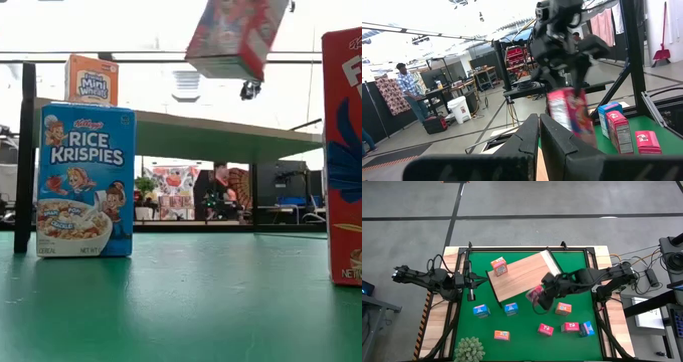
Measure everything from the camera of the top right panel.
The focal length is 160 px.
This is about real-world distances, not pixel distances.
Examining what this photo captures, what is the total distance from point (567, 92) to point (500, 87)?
5.791 meters

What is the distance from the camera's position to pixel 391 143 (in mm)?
4093

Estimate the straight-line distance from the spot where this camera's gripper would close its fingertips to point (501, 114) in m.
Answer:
3.774

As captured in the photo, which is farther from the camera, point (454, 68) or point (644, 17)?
point (454, 68)

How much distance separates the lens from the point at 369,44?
4563mm

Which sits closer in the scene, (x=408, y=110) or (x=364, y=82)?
(x=364, y=82)

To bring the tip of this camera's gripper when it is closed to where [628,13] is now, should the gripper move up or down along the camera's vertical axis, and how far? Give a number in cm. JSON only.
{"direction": "up", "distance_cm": 31.2}

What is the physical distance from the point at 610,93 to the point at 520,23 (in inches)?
189.92

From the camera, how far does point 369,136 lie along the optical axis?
4.018m

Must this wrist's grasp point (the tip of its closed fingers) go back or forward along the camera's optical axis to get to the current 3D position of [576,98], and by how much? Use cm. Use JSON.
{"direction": "forward", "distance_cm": 21.1}

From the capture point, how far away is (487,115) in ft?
13.346

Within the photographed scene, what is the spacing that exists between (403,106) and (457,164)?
6.489 metres

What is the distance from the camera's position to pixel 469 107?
14.250ft

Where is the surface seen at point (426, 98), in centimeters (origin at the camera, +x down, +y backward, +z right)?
(15.0, -388.5, -234.7)

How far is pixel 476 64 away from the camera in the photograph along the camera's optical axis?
220.84 inches

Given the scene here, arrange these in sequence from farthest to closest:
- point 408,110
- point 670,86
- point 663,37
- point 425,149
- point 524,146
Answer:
point 408,110 > point 663,37 > point 425,149 > point 670,86 > point 524,146

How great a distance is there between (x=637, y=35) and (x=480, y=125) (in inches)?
131.05

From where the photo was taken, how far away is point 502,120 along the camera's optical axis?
3462 millimetres

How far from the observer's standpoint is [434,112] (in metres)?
4.048

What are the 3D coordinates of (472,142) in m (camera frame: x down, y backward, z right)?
(0.898, -2.889, -0.925)

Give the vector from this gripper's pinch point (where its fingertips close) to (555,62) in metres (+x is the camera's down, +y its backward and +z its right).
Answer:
(-0.086, -0.254, 0.060)

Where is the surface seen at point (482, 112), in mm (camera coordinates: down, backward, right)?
(547, -4385, -1101)

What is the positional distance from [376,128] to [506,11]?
4.852 m

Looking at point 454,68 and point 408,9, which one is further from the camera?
point 454,68

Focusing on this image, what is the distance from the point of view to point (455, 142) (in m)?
3.125

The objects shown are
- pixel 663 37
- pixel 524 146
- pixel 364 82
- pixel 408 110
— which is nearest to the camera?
pixel 524 146

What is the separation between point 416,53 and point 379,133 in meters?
2.497
